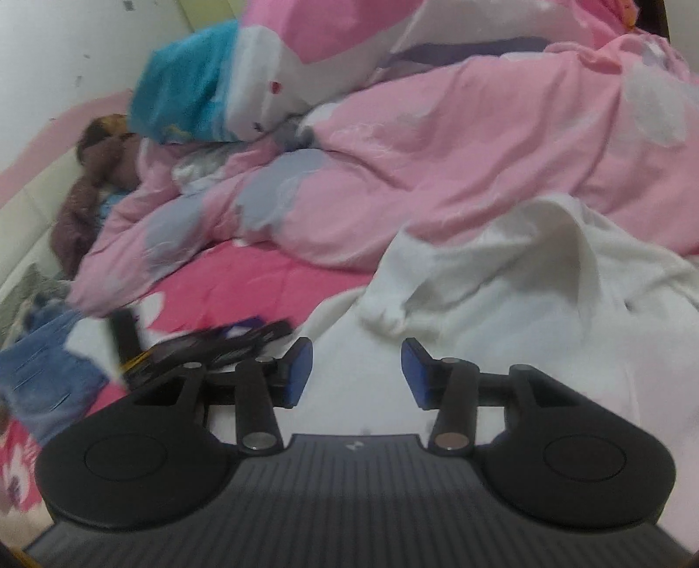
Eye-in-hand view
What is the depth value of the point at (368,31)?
Approx. 339 mm

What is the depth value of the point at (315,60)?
Approx. 390 mm

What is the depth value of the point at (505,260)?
Approx. 256 mm

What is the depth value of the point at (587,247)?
Approx. 212 mm

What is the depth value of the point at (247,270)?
Approx. 480 mm

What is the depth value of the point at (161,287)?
Approx. 549 mm

